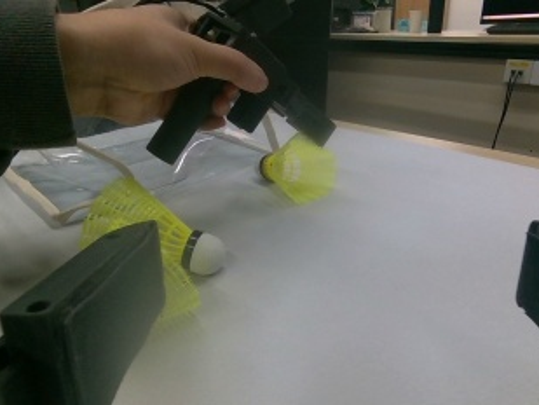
[INFO] the yellow shuttlecock @ <297, 168> depth estimate: 331 millimetres.
[INFO] the yellow shuttlecock @ <297, 168> est. width: 60 millimetres.
